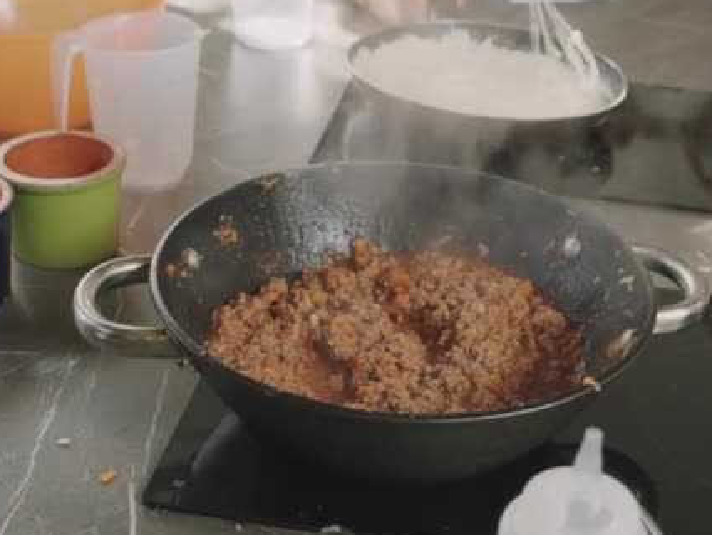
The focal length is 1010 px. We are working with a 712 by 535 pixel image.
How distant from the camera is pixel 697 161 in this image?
1.37m

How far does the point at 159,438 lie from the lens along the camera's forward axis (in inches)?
34.9

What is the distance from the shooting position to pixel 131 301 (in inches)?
41.9

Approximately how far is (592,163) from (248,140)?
47 cm

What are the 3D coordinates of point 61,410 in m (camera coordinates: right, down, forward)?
(-0.27, 0.13, 0.91)

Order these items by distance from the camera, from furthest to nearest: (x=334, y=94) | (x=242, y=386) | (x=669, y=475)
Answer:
(x=334, y=94), (x=669, y=475), (x=242, y=386)

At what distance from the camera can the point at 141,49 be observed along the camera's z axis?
1295 mm

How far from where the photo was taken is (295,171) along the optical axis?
1.02m

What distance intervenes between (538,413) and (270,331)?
0.30 m

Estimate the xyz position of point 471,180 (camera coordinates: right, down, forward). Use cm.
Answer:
(12, -9, 101)

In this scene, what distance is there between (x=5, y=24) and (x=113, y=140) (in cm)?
37

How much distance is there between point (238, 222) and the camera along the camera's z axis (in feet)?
3.24

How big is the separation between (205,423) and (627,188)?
0.68 m

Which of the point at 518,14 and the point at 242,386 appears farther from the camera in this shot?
the point at 518,14

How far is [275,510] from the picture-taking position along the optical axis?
802 mm

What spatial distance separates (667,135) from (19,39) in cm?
88

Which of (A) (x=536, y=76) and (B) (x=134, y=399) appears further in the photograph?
(A) (x=536, y=76)

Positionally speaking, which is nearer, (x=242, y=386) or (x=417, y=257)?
(x=242, y=386)

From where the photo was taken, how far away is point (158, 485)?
2.70 feet

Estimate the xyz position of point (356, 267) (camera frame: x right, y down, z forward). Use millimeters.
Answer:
(0, 0, 1036)

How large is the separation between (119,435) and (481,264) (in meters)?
0.40

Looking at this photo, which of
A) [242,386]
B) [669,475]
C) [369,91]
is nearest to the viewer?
[242,386]

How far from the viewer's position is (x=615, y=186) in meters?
1.31
